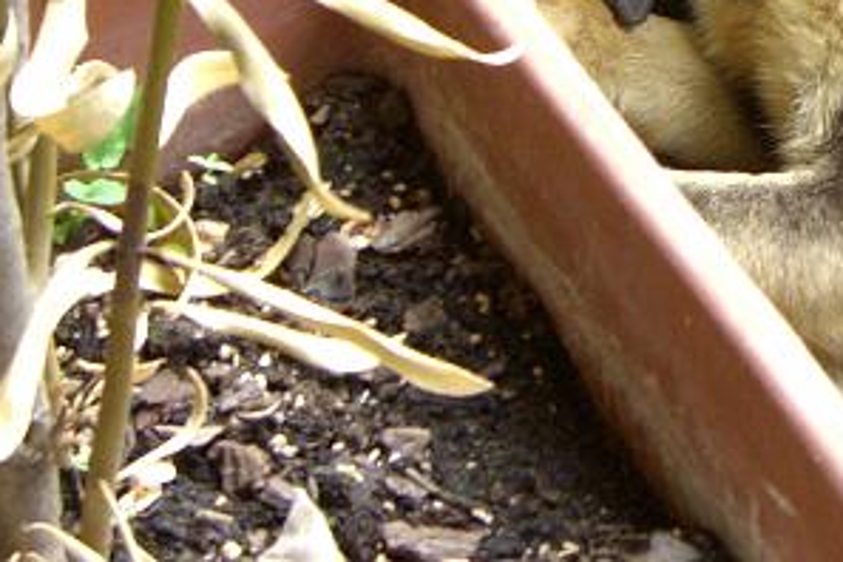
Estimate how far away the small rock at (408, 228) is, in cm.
162.7
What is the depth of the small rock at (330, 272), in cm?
160.3
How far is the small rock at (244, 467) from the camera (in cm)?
152.9
